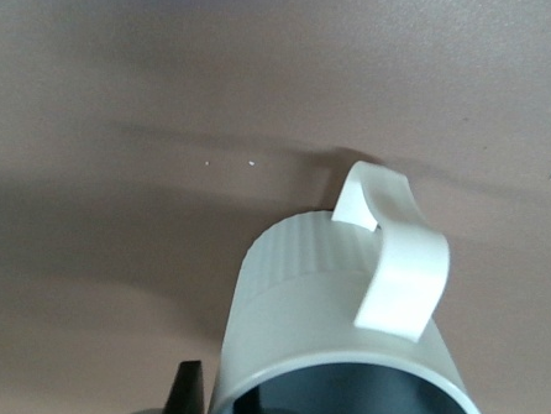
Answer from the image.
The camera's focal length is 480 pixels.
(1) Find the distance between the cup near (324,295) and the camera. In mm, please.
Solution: 148 mm
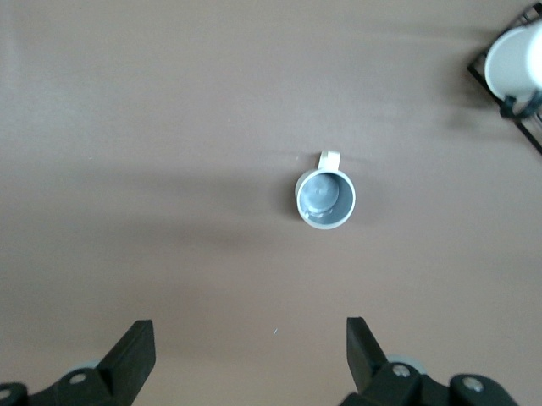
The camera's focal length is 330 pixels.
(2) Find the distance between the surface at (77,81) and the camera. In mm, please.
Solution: 526 mm
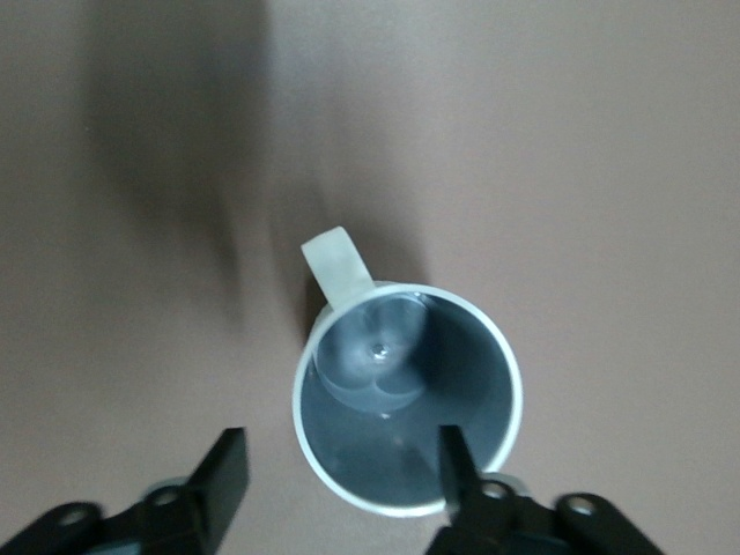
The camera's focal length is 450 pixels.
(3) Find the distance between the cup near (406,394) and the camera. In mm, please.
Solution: 235 mm
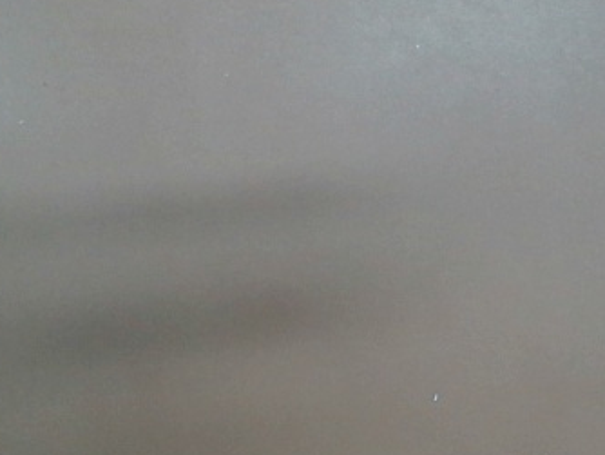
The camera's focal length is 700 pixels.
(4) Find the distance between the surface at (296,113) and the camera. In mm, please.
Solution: 600 mm
